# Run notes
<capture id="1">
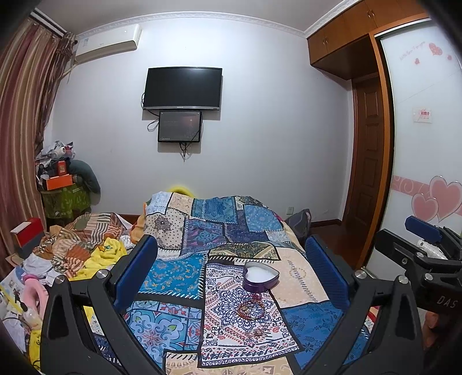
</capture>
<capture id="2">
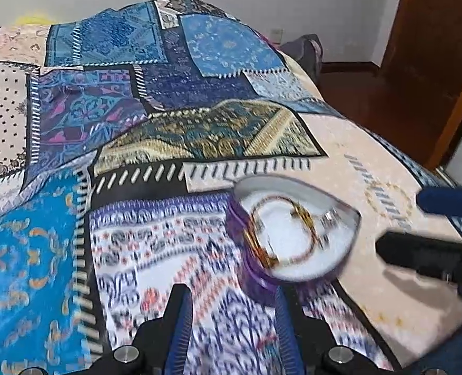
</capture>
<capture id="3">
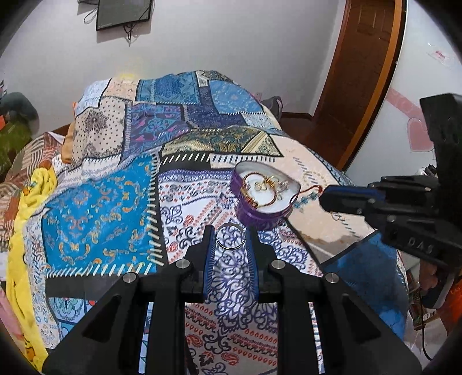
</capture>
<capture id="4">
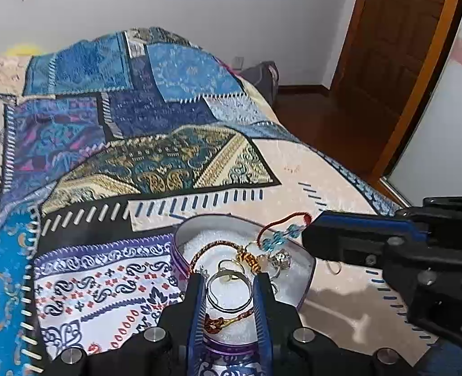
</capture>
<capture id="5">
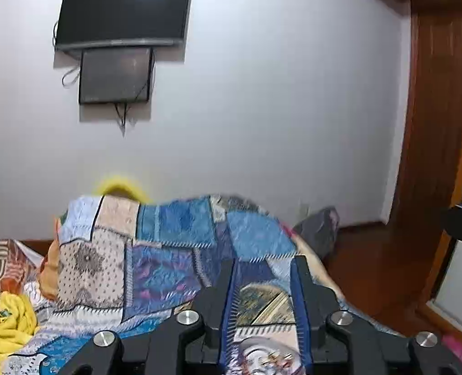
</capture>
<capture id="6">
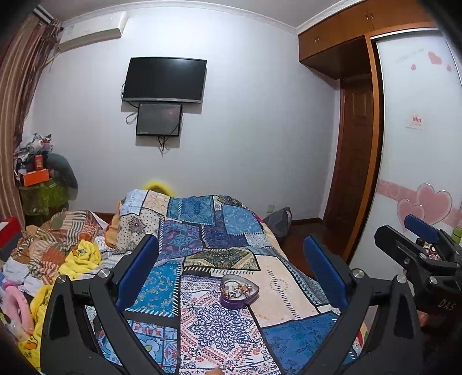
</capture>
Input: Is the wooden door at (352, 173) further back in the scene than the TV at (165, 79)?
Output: yes
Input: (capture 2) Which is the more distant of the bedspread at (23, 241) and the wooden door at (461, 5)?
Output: wooden door
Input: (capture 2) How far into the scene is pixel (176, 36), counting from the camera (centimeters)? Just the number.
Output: 65
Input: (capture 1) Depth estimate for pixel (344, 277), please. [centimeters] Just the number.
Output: 7
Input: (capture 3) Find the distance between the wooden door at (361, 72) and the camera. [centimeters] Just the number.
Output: 114
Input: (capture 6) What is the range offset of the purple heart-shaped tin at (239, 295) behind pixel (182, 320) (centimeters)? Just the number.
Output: 8
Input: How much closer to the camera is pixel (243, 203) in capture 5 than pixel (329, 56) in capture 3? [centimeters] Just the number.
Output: 40
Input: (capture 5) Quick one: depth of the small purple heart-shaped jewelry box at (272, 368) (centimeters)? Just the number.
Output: 33
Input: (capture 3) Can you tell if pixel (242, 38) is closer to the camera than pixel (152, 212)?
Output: no
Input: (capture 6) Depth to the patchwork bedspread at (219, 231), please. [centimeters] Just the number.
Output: 86
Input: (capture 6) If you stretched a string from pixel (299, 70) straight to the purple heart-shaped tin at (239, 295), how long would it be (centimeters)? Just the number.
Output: 220
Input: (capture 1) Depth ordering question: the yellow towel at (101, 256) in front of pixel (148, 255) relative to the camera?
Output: no
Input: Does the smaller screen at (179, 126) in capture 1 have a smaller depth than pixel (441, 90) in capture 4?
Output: no
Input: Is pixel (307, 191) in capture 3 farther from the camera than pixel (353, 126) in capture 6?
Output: no
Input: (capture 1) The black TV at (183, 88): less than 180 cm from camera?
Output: yes
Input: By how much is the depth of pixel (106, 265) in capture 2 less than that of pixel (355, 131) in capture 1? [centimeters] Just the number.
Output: 157
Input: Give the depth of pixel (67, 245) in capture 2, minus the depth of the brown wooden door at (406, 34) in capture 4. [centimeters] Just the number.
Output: -105
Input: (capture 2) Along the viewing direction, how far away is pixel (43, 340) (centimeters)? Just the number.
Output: 17
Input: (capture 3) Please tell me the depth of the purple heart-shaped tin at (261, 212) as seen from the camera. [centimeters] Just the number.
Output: 20
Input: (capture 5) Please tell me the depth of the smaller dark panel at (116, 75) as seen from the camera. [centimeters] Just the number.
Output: 128
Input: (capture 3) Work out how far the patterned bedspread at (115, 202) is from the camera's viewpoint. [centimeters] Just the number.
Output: 21
